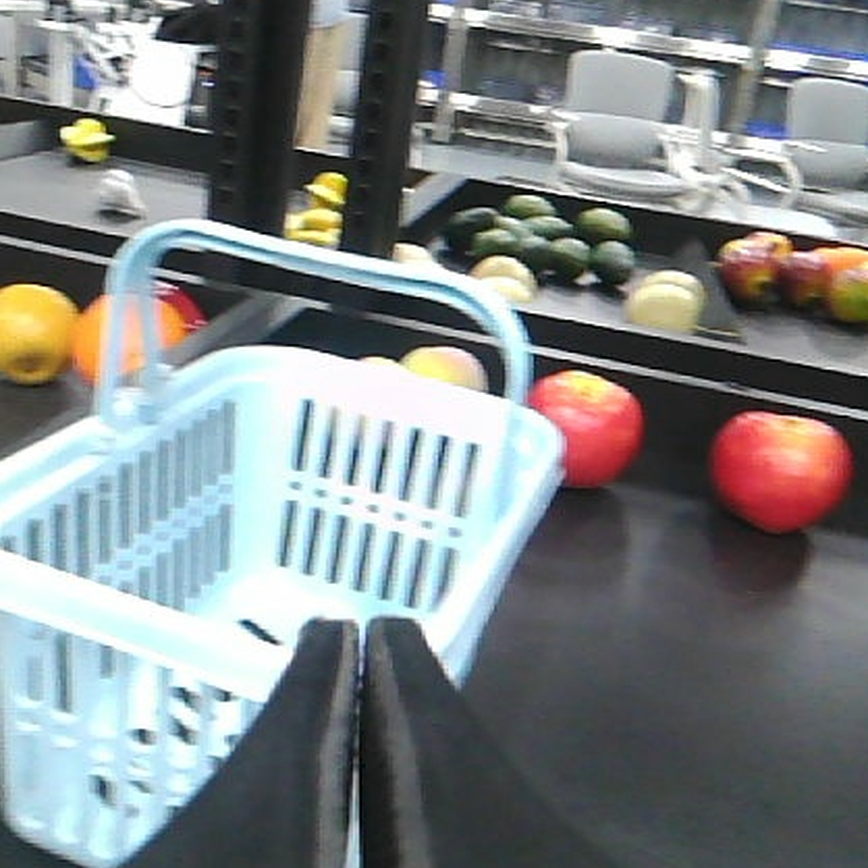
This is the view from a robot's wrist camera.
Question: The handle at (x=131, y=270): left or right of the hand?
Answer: Looks like left.

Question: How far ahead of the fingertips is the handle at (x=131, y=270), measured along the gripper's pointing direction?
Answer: About 33.1 cm.

